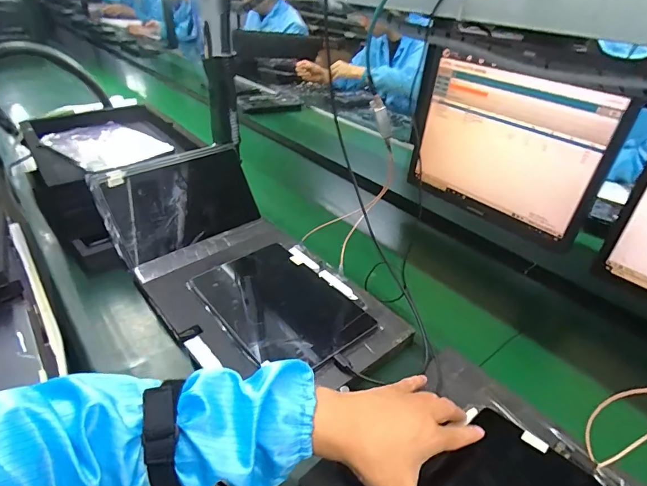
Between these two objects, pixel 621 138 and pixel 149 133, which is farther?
pixel 149 133

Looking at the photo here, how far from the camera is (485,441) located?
417 millimetres

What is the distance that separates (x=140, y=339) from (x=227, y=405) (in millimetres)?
284

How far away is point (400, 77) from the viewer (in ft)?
5.361

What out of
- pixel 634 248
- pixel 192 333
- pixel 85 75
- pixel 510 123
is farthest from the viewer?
pixel 85 75

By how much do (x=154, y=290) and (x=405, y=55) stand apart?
1407 mm

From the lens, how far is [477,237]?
2.706 ft

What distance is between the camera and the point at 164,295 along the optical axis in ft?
1.951

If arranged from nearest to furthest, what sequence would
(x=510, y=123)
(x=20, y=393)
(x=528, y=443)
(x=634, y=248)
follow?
(x=20, y=393), (x=528, y=443), (x=634, y=248), (x=510, y=123)

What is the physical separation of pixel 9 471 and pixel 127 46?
237.8 cm

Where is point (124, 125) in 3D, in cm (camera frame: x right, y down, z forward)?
(-44.6, -26.3, 90.5)

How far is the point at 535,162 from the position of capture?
27.21 inches

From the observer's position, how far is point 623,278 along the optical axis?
628 mm

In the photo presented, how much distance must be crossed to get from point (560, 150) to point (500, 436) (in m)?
0.468

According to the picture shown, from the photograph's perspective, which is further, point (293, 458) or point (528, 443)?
point (528, 443)

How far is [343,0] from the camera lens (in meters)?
0.507

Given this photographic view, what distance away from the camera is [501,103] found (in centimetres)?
71.2

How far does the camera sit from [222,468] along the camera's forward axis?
0.978 feet

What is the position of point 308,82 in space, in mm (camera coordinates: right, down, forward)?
(-64, -690, 1726)

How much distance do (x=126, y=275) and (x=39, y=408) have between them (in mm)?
398

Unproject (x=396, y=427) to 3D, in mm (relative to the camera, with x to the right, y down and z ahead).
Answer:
(64, 162, 344)

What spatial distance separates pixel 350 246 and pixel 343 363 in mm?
290

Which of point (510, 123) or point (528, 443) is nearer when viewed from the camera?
point (528, 443)
